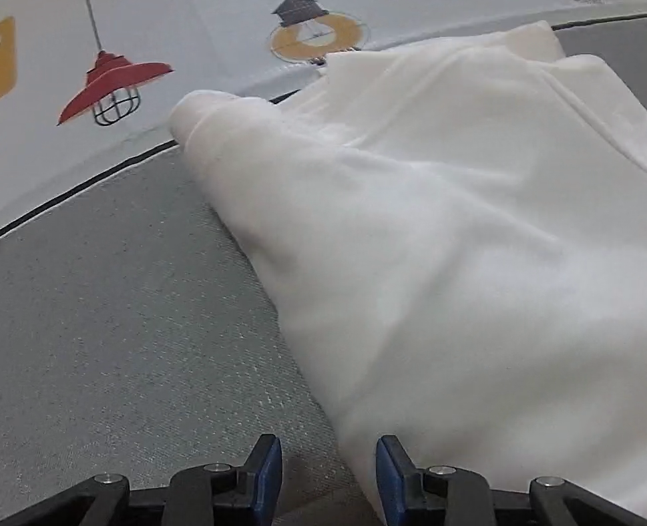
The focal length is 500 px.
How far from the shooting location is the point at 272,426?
0.209m

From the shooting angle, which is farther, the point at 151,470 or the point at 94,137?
the point at 94,137

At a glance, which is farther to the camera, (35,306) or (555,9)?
(555,9)

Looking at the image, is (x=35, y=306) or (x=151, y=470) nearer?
(x=151, y=470)

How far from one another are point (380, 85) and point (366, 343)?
0.122 m

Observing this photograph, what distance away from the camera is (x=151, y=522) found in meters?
0.086

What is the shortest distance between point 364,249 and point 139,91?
21.1 centimetres

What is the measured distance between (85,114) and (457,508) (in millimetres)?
306

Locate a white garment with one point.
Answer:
[513,254]

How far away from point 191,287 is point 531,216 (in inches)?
6.15

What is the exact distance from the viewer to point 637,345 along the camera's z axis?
0.456ft

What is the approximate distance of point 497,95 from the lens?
19.8 cm

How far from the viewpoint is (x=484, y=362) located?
0.147 metres

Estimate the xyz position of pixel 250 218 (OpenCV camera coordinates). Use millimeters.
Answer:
(-26, -16, 176)

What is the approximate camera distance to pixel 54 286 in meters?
0.239

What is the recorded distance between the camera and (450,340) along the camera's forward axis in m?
0.150

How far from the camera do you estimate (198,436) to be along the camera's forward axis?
0.207 meters

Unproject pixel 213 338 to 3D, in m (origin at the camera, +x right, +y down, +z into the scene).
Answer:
(-0.051, 0.034, 0.225)
